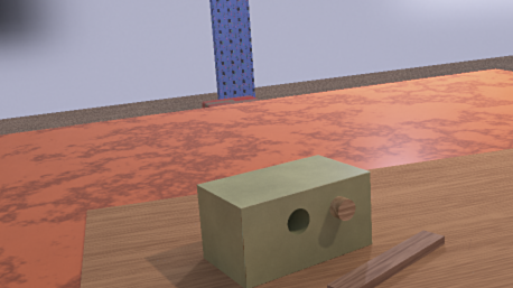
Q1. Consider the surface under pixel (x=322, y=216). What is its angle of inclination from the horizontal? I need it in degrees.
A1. 90 degrees.

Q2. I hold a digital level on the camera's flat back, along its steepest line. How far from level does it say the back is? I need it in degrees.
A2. 76 degrees.

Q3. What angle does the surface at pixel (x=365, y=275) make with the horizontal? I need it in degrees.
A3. 1 degree.

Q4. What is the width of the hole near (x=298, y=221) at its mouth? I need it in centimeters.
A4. 2.2 cm.

